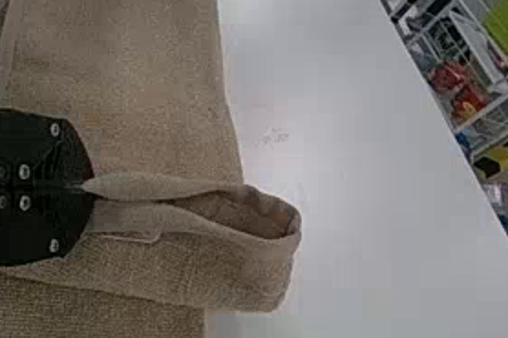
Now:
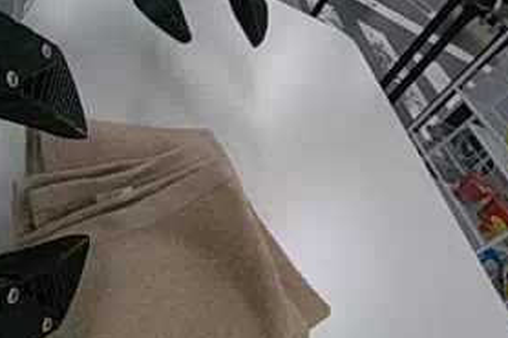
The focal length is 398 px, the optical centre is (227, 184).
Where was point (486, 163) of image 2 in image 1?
[464, 53]
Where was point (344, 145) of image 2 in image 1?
[313, 2]
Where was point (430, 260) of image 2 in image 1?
[393, 107]
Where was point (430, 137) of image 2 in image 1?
[409, 30]
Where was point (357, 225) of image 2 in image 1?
[323, 73]
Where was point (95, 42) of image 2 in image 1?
out of view
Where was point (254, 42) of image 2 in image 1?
out of view
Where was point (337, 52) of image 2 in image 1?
out of view
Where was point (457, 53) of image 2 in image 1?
out of view
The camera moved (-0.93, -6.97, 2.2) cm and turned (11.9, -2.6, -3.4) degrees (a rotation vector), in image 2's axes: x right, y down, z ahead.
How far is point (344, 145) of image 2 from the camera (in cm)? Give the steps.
Same point in image 1: (313, 2)
Lens distortion: small
Corrected for the turn = (313, 2) rotated by (-11.9, 2.6, 3.4) degrees = (333, 99)
Disparity in y = 99 - 145 = -46 px
Pixels from centre = 99 - 184 = -85 px
Depth = (focal length * move down - pixels from centre * move ahead) / disparity = (398 * (-6.97) - (-85) * 2.2) / (-46) = (-2774.06 - (-187)) / (-46) = -2587.06 / (-46) = 56.2 cm
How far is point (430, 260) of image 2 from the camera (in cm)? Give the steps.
Same point in image 1: (393, 107)
Lens distortion: small
Corrected for the turn = (393, 107) rotated by (-11.9, 2.6, 3.4) degrees = (414, 200)
Disparity in y = 200 - 260 = -60 px
Pixels from centre = 200 - 184 = 16 px
Depth = (focal length * move down - pixels from centre * move ahead) / disparity = (398 * (-6.97) - 16 * 2.2) / (-60) = (-2774.06 - 35.2) / (-60) = -2809.26 / (-60) = 46.8 cm
